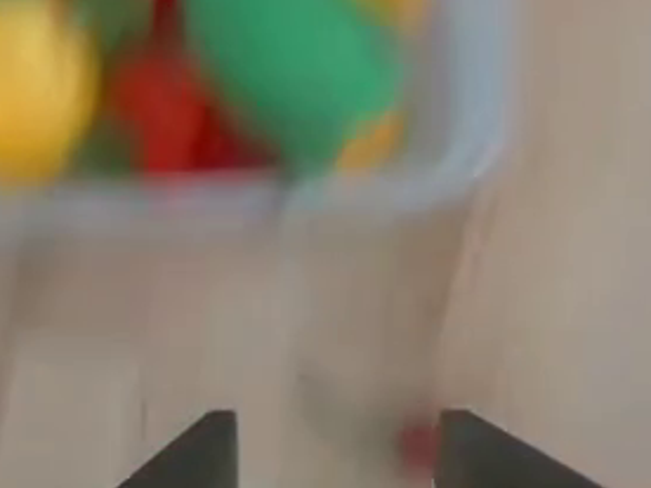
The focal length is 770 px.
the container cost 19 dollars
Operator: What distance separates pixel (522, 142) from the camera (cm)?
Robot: 25.2 cm
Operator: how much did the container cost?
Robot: it cost 19 dollars.
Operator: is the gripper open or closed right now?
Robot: the gripper is open, with a wide gap between its two dark fingers.
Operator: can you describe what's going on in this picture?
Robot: it's a blurry close-up looking down at a light wood-toned surface, with a pale container of yellow, red, green and orange items at the top. two dark gripper fingers poke in from the bottom, and a small pinkish-red thing with something greenish beside it sits near the right one.
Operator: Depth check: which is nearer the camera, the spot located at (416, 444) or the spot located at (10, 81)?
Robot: the spot located at (10, 81)
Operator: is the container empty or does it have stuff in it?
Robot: it has several colorful items in it.
